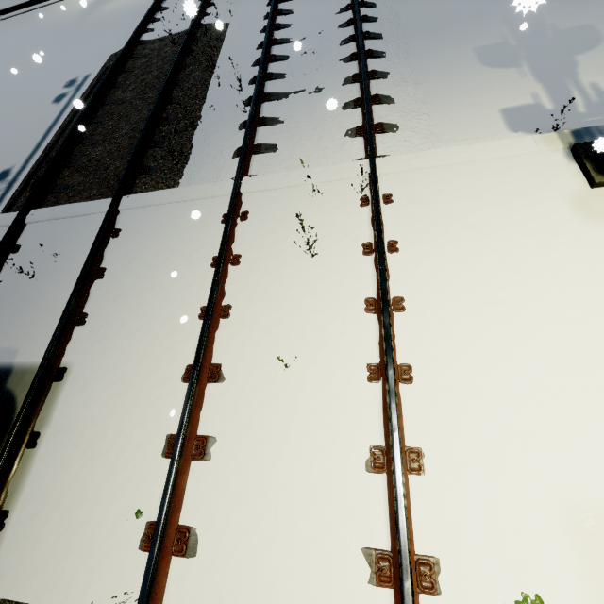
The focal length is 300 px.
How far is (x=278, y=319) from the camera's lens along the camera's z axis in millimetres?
3611

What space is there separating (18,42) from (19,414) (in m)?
17.6

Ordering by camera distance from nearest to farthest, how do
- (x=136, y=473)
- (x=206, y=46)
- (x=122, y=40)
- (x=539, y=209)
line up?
(x=136, y=473)
(x=539, y=209)
(x=206, y=46)
(x=122, y=40)

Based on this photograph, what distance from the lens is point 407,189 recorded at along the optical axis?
4.12 meters

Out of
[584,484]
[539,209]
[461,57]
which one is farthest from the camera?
[461,57]

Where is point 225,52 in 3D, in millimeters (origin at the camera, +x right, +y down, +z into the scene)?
(-1997, -6480, 7840)

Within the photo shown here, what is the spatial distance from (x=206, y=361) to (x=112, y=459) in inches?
54.5

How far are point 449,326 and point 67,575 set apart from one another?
4.39m

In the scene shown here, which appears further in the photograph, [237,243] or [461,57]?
[461,57]

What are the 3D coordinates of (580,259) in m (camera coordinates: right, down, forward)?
(2.93, -0.45, 3.17)

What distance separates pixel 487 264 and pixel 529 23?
5900 mm

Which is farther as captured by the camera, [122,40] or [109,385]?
[122,40]

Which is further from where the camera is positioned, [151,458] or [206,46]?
[206,46]

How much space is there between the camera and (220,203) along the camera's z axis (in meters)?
4.81

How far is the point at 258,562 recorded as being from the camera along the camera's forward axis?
2566mm

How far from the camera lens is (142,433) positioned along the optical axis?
3307 millimetres

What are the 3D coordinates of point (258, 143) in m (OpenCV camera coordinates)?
(-0.77, -2.79, 5.33)

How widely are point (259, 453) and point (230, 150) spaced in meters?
5.03

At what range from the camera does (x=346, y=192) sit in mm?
4336

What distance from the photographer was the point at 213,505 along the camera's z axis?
283 centimetres

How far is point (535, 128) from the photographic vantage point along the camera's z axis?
177 inches

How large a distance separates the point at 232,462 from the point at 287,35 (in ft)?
30.1

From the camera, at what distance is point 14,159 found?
7.70 m
